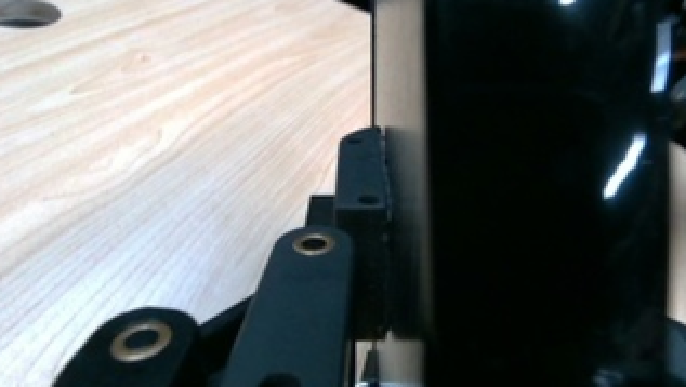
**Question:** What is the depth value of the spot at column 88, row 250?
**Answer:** approx. 0.222 m

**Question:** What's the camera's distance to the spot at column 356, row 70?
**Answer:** approx. 0.403 m

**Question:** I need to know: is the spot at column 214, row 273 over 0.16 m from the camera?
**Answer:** yes

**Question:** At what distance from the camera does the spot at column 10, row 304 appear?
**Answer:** approx. 0.197 m

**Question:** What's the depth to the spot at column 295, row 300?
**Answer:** approx. 0.072 m

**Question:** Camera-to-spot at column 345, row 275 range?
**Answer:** approx. 0.077 m

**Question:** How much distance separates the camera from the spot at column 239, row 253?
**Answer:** approx. 0.238 m

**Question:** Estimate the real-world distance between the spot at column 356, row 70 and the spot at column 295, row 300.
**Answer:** approx. 0.352 m

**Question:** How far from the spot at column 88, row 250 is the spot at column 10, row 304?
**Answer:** approx. 0.035 m

